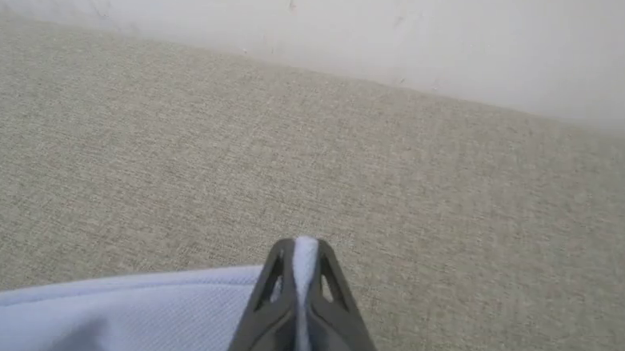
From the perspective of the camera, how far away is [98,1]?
466 millimetres

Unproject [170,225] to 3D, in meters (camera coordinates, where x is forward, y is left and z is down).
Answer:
(0.191, 0.070, 0.024)

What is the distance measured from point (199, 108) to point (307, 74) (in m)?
0.088

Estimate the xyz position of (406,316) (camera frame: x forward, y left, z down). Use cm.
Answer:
(16.6, -4.0, 6.0)

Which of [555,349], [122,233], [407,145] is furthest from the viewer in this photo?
[407,145]

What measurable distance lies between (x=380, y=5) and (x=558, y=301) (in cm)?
28.6

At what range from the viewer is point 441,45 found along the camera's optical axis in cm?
37.2

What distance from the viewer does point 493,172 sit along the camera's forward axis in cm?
23.4

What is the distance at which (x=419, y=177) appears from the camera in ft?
0.740

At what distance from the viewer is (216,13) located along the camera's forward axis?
42.6 centimetres

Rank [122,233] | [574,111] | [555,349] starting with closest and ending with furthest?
[555,349] < [122,233] < [574,111]

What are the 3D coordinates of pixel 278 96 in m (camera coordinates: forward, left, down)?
(0.277, 0.024, -0.055)

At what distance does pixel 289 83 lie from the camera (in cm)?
29.1

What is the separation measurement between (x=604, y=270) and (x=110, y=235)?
0.240m

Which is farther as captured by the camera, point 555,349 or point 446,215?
point 446,215

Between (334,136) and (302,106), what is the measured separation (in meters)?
0.037

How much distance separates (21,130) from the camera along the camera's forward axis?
23.6cm

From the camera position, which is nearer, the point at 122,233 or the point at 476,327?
the point at 476,327

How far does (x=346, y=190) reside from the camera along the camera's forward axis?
8.43 inches

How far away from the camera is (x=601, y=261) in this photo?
0.194m

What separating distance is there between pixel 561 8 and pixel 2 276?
408 millimetres

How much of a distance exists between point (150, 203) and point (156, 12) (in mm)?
333

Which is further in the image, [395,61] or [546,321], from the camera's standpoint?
[395,61]
